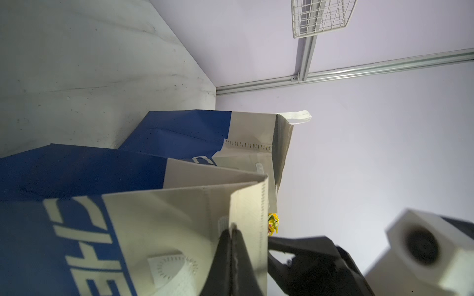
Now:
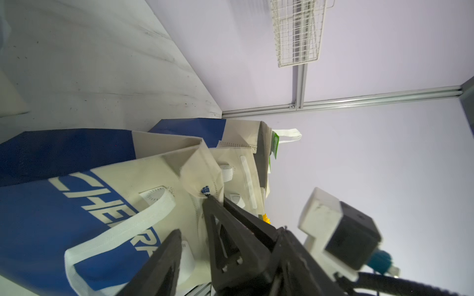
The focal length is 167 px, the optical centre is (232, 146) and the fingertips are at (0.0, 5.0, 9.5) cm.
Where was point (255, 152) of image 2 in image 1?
[271, 152]
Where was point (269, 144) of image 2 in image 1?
[286, 141]
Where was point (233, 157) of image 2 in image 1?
[246, 164]
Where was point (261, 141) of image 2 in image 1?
[276, 137]
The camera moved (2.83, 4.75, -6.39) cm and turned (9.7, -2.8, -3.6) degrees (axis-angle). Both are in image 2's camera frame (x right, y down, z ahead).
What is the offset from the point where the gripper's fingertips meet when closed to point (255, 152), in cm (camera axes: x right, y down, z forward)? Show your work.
In image 1: (271, 152)
Lens distortion: small
Corrected for the turn = (271, 152) rotated by (-9.7, 2.8, 3.6) degrees = (279, 184)
Disparity in y = 184 - 152 = 32 px
Pixels from centre = 184 - 146 = 38 px
Depth = (focal length * move down - pixels from centre * move ahead) / disparity = (167 * 4.75 - 38 * (-6.39)) / 32 = (793.25 - (-242.82)) / 32 = 1036.07 / 32 = 32.4 cm
Right of the camera = (x - centre x) * depth / focal length = (255 - 232) * 32.4 / 167 = 4.5 cm
Down from the camera = (y - centre y) * depth / focal length = (152 - 146) * 32.4 / 167 = 1.2 cm
From the fingertips = (right, down, depth) - fingertips = (4.5, 1.2, 32.4) - (0.0, 5.0, 9.5) = (4.5, -3.8, 22.9) cm
Is that point where the fingertips would close? no
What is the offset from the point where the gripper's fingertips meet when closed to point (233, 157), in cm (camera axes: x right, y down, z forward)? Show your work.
In image 1: (246, 164)
Lens distortion: small
Corrected for the turn = (246, 164) rotated by (-9.7, 2.8, 3.6) degrees = (253, 195)
Disparity in y = 195 - 157 = 38 px
Pixels from centre = 195 - 146 = 49 px
Depth = (focal length * move down - pixels from centre * move ahead) / disparity = (167 * 4.75 - 49 * (-6.39)) / 38 = (793.25 - (-313.11)) / 38 = 1106.36 / 38 = 29.1 cm
Right of the camera ≈ 0.0 cm
Down from the camera ≈ 1.8 cm
From the fingertips = (right, down, depth) - fingertips = (0.0, 1.8, 29.1) - (0.0, 5.0, 9.5) = (0.0, -3.2, 19.6) cm
Is that point where the fingertips would close? no
